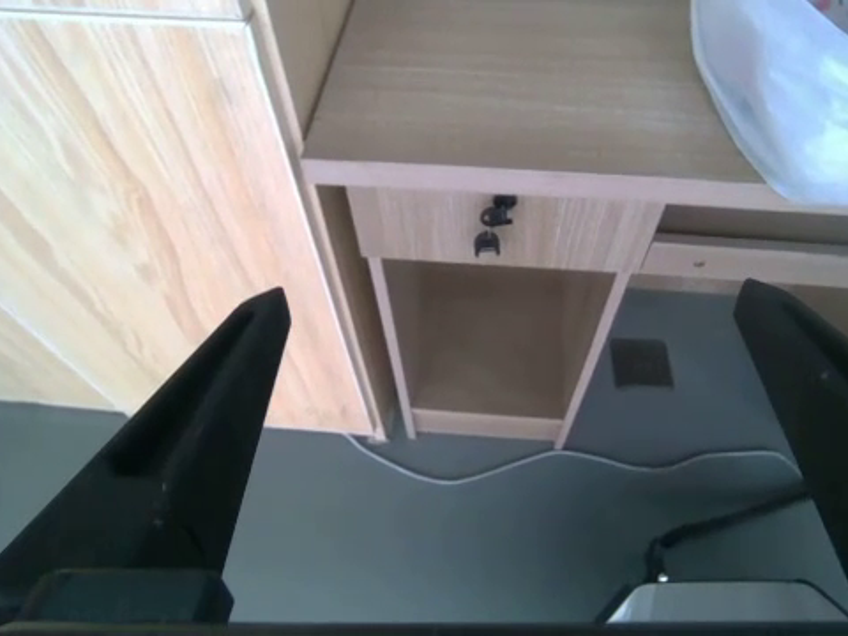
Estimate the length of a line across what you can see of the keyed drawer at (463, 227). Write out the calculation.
Physical size ~ 28.5 cm
Edges: (356, 222), (650, 238)
Size in the image = sqrt((650 - 356)**2 + (238 - 222)**2) = 294 px
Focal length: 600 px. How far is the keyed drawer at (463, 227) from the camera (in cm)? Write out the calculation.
Depth = focal length * physical size / size in the image = 600 * 28.5 / 294 = 58.2 cm
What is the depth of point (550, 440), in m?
1.120
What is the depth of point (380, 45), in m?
0.590
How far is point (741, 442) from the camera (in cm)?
112.4
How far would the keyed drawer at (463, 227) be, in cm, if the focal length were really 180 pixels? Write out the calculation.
Depth = focal length * physical size / size in the image = 180 * 28.5 / 294 = 17.4 cm
